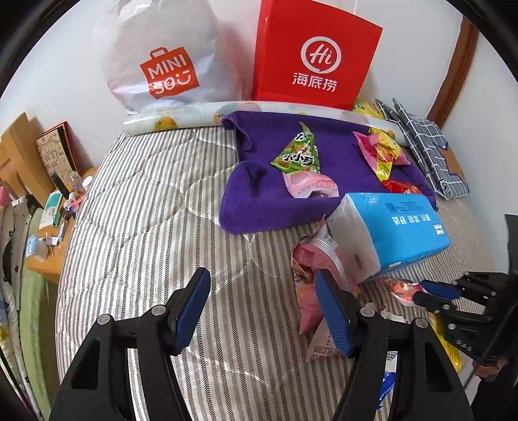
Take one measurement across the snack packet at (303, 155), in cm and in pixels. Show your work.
Physical size ≈ 5.2 cm
Opposite edges: (288, 144), (319, 166)
Apparent size = √((319 − 288)² + (166 − 144)²) = 38 px
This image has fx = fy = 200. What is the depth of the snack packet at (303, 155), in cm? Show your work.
Depth = focal length × physical size ÷ apparent size = 200 × 5.2 ÷ 38 = 27.4 cm
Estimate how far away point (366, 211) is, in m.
0.17
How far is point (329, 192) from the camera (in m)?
0.22
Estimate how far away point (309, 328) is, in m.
0.15
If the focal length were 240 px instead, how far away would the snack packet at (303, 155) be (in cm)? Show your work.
Depth = focal length × physical size ÷ apparent size = 240 × 5.2 ÷ 38 = 32.8 cm
